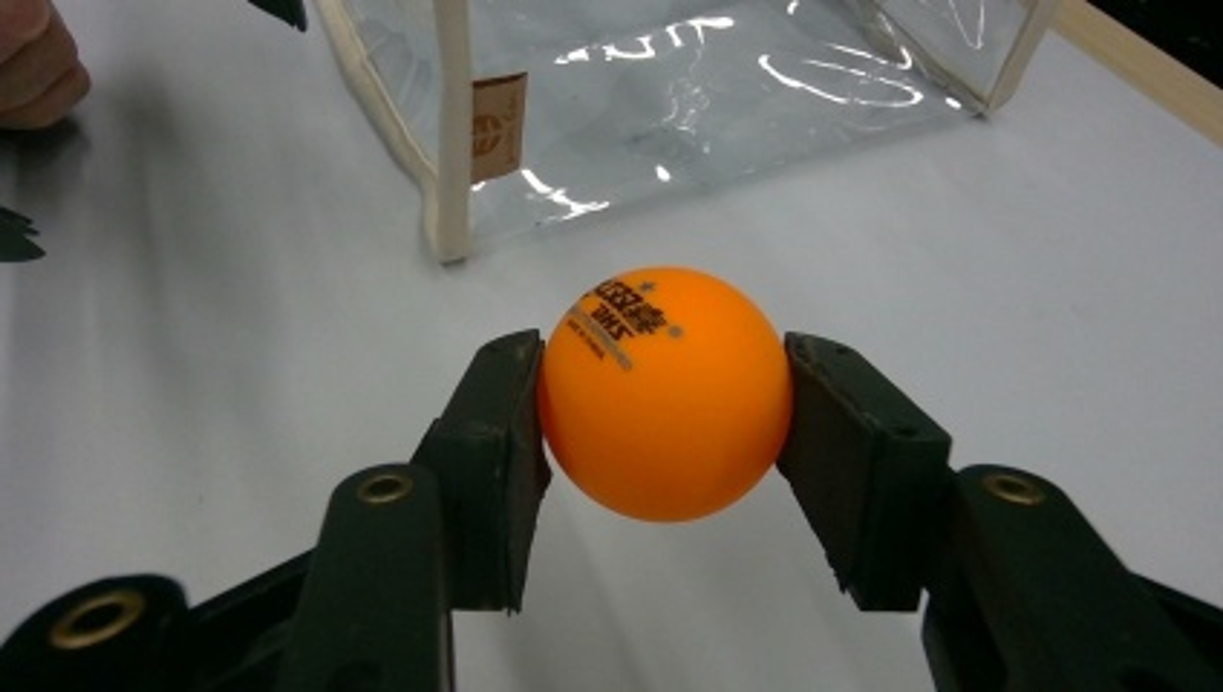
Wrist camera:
the bag at (558,108) camera distance	251 mm
the orange ball at (664,370) est. width	31 mm
